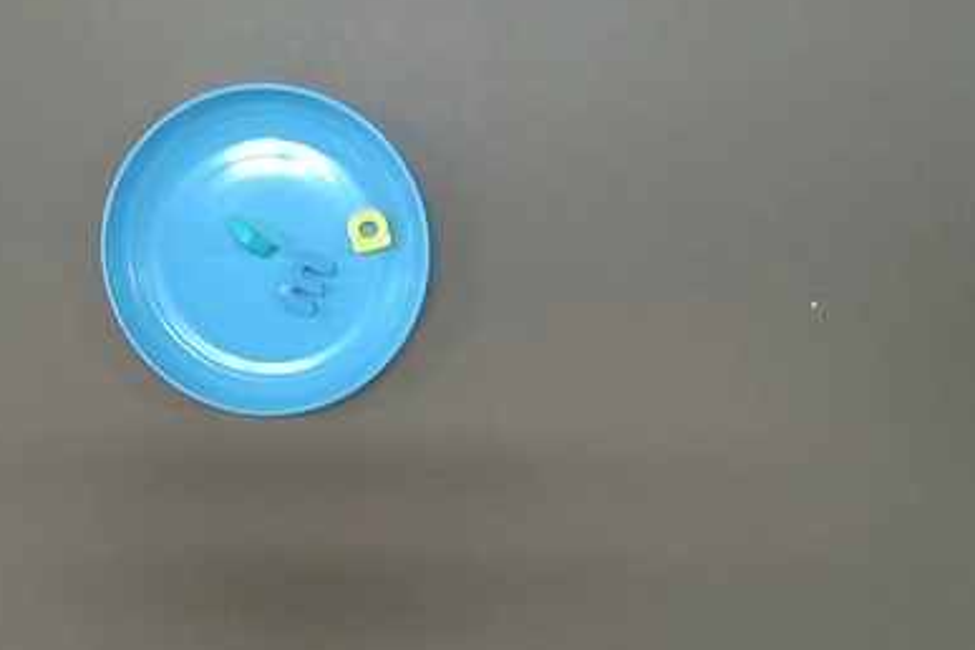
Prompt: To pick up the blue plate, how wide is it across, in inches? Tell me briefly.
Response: Something like 7.8 inches.

